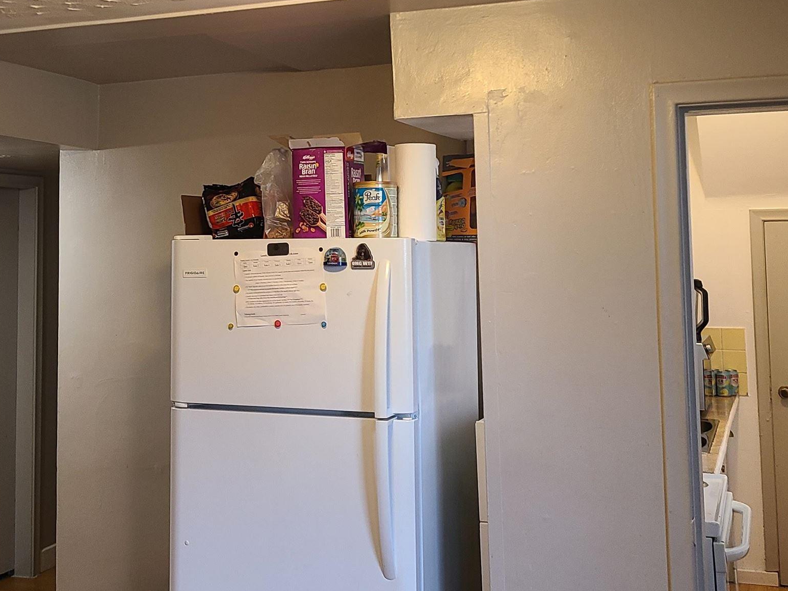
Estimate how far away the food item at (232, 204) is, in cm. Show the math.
Edges: (202, 206), (262, 206)
True size ≈ 18.2 cm
Size in the image = 262 - 202 = 60 px
Focal length ≈ 1180 px
Depth = focal length * true size / size in the image = 1180 * 18.2 / 60 = 357.9 cm
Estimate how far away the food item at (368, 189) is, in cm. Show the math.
Edges: (370, 141), (373, 237)
True size ≈ 29.1 cm
Size in the image = sqrt((373 - 370)^2 + (237 - 141)^2) = 96 px
Depth = focal length * true size / size in the image = 1180 * 29.1 / 96 = 357.7 cm
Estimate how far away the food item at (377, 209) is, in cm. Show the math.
Edges: (375, 181), (375, 237)
True size ≈ 16.3 cm
Size in the image = 237 - 181 = 56 px
Depth = focal length * true size / size in the image = 1180 * 16.3 / 56 = 343.5 cm
